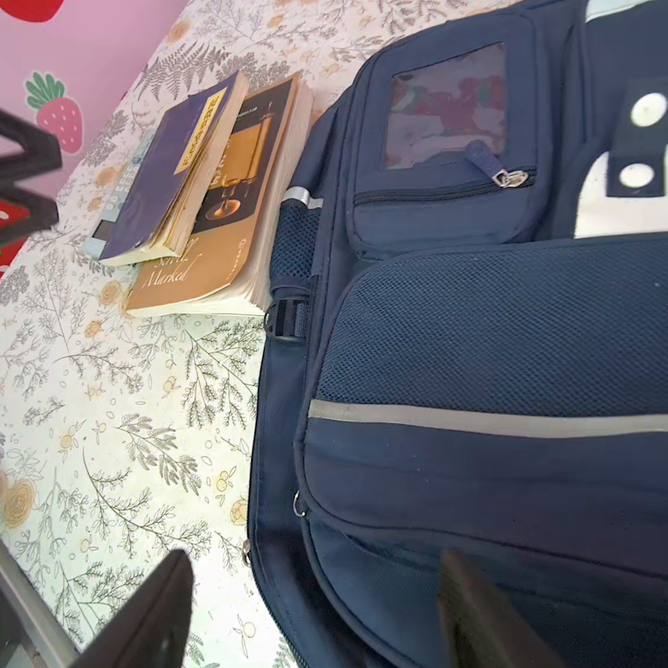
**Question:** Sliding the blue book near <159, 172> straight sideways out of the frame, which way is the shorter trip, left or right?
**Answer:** left

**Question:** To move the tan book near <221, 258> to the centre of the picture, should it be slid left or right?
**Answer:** right

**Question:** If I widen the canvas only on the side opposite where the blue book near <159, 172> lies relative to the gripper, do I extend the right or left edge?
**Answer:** right

